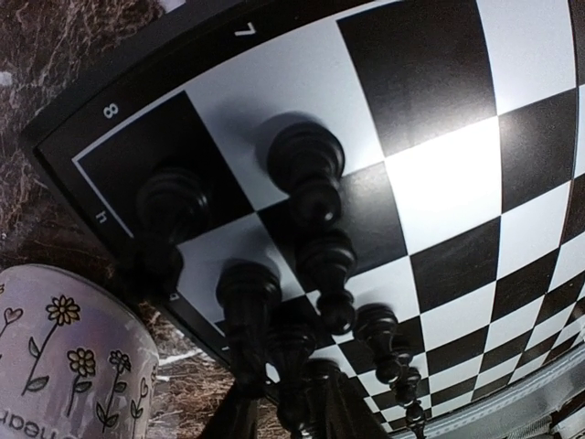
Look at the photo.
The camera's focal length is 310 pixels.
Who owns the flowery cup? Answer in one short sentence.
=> I can't tell from the photo who owns it.
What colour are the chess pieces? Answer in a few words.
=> Black
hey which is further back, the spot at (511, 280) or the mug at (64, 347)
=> The spot at (511, 280) is more distant.
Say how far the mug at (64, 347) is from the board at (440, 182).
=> Close to 12 cm.
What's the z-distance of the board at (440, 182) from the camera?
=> 7 cm, roughly.
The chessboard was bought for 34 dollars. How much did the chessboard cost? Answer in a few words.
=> 34 dollars
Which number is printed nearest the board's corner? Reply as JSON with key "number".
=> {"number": 8}
